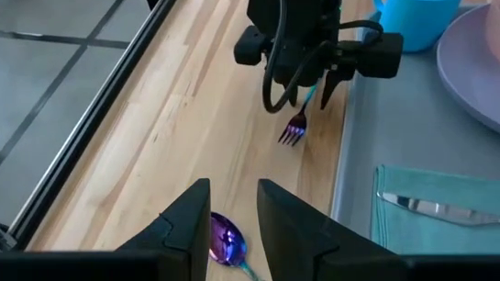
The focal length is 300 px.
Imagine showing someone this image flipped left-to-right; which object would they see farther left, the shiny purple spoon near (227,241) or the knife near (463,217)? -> the knife
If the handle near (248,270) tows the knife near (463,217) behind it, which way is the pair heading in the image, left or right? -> left
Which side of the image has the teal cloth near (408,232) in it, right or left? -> right
